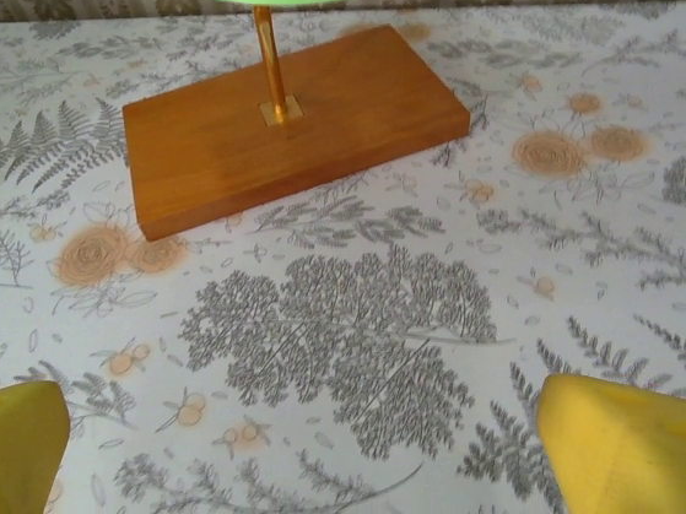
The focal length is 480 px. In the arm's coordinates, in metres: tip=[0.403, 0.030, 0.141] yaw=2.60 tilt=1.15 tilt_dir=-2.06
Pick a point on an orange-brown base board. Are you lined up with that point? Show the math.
Orange-brown base board: at (289, 126)
Where the gripper would land, going straight down: (343, 513)
Error right in the image ≈ -0.017 m
Error up in the image ≈ 0.213 m
Image right, in the arm's axes = (cos(yaw), sin(yaw)) = (cos(2.60), sin(2.60)) = (-0.857, 0.516)
Image up, in the arm's axes = (-sin(yaw), cos(yaw)) = (-0.516, -0.857)
Move = error right × image right + error up × image up = -0.017 × (-0.857, 0.516) + 0.213 × (-0.516, -0.857) = (-0.095, -0.191) m
Goal = tip + move = (0.403, 0.030) + (-0.095, -0.191) = (0.308, -0.161) m
Distance to move = √((-0.095)² + (-0.191)²) = 0.213 m
Lined up (within 0.02 m)? 0.213 ≥ 0.02, so no
